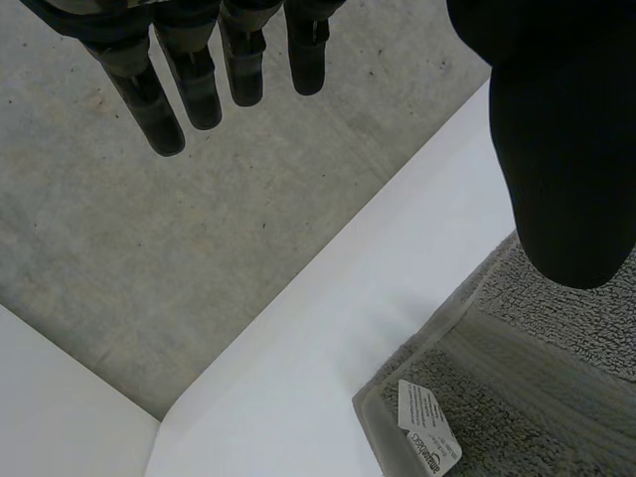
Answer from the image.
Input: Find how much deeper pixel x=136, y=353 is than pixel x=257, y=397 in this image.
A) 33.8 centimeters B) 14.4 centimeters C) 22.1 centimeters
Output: C
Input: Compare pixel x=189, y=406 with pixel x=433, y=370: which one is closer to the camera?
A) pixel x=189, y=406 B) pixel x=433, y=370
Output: B
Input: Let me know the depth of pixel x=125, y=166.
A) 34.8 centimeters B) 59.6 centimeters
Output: B
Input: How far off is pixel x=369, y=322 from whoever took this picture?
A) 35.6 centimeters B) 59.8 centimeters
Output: A
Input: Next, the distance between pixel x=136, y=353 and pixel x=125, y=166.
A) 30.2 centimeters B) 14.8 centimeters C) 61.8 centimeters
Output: A
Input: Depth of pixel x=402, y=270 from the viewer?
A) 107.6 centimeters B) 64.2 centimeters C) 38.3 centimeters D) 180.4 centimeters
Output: C
